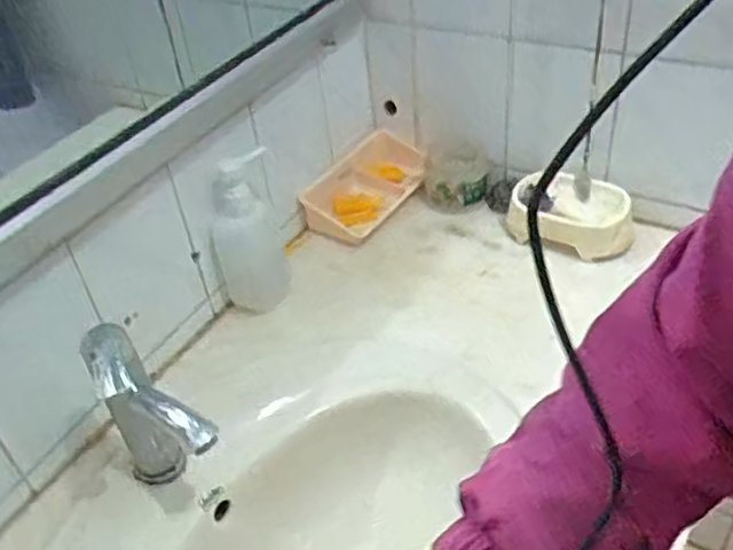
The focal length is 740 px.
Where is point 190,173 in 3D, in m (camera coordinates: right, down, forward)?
(-0.204, -0.118, 0.860)

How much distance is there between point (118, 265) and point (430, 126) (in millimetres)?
577

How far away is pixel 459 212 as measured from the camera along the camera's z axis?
109.1 cm

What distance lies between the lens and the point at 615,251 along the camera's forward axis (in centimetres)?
98.7

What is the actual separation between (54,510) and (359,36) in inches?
29.57

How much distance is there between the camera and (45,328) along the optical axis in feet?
2.421

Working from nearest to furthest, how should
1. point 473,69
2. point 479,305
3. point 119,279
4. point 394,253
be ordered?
point 119,279 → point 479,305 → point 394,253 → point 473,69

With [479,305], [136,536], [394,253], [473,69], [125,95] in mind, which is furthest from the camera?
[125,95]

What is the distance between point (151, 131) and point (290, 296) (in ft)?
0.992

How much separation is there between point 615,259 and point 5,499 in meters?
0.779

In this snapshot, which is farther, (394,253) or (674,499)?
(394,253)

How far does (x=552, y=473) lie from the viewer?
0.375m

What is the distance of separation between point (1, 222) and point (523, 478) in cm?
50.6

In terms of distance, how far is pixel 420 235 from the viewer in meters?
1.058

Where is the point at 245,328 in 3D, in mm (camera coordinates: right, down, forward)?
(-155, 68, 949)

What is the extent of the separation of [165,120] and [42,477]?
1.303 ft

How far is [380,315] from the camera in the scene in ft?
3.042

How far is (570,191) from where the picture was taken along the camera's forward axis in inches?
39.77

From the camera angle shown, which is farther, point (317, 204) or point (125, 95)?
point (125, 95)

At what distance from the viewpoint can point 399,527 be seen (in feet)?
2.716

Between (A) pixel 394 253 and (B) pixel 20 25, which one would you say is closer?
(A) pixel 394 253

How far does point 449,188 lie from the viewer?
106.8 cm

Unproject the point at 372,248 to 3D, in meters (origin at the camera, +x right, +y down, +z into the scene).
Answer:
(0.009, -0.037, 1.030)
